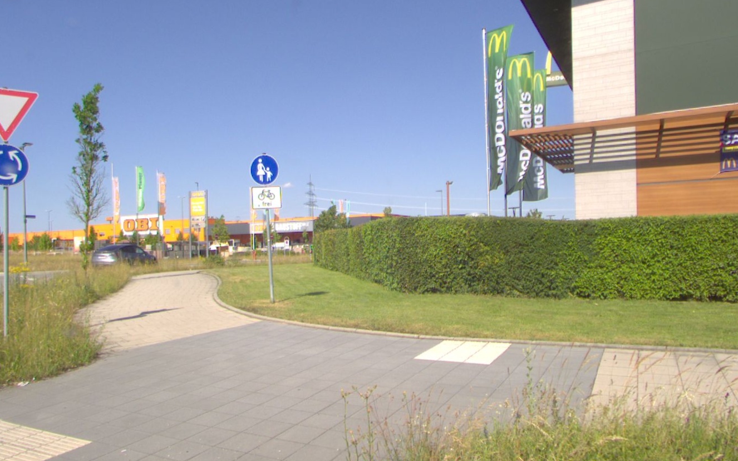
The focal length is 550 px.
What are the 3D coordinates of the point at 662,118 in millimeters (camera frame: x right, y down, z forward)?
(7353, -2695, 14205)

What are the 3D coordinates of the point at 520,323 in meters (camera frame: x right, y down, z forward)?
(2.25, 1.34, 8.23)

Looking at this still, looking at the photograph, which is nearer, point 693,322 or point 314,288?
point 693,322

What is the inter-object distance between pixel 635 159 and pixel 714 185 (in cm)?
195

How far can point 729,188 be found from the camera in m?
14.4

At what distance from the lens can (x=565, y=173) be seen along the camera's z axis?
24.9 meters

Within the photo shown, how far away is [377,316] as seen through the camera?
29.7 ft

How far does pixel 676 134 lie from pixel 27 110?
14919 mm

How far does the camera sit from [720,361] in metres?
5.75

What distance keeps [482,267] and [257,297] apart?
4885 mm

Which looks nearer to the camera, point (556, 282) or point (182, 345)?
point (182, 345)

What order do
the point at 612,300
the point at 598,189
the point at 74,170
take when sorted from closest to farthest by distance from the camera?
the point at 612,300, the point at 598,189, the point at 74,170

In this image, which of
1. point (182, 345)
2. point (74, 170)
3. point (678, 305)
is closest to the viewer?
point (182, 345)

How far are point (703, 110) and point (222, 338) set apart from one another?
12.6 meters

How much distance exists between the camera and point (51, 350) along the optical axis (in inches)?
236

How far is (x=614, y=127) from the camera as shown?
599 inches

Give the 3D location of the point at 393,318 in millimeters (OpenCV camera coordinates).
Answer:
(391, 1366, 8811)

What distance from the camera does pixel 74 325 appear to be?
7758mm

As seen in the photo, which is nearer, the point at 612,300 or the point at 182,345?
the point at 182,345

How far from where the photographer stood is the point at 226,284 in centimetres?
1498

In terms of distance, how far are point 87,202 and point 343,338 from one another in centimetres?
1384

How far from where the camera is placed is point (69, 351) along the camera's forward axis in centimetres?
632

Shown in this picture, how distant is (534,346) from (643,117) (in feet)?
32.9
